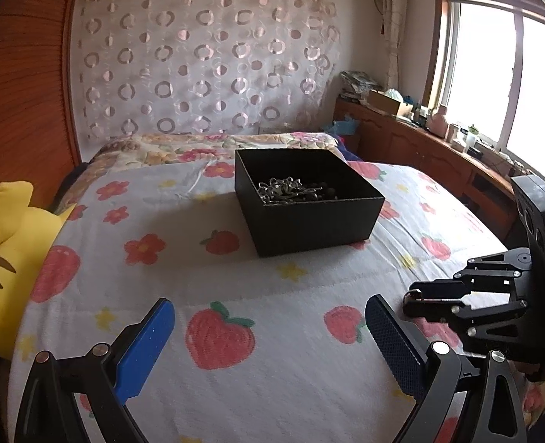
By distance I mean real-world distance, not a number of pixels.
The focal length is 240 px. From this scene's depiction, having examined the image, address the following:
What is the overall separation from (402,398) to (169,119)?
214.5 cm

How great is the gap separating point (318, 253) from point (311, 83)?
2129mm

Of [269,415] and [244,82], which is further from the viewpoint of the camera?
[244,82]

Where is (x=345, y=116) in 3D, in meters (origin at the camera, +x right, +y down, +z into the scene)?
(0.676, -0.981, 1.991)

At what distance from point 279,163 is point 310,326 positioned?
201mm

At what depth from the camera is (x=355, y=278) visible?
0.206m

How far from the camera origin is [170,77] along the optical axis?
1542 millimetres

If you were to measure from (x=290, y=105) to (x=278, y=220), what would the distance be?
208.7cm

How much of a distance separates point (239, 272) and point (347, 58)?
240.6 cm

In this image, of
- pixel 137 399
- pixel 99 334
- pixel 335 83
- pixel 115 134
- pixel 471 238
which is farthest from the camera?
pixel 335 83

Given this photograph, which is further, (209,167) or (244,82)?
(244,82)

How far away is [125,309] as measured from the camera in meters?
0.152

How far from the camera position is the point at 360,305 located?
182mm

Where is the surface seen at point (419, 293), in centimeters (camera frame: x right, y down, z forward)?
(13.1, 6.3, 17.6)

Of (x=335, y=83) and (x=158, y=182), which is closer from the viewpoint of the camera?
(x=158, y=182)

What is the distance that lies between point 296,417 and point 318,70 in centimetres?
231.4

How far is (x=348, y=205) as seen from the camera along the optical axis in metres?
0.207

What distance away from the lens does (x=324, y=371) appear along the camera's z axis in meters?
0.135

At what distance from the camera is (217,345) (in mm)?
144

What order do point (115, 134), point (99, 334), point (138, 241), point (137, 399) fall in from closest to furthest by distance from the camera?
1. point (137, 399)
2. point (99, 334)
3. point (138, 241)
4. point (115, 134)

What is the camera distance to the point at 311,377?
5.15 inches

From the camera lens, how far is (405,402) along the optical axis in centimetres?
11.1

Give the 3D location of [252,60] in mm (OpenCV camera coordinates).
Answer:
(-159, -1349, 1660)
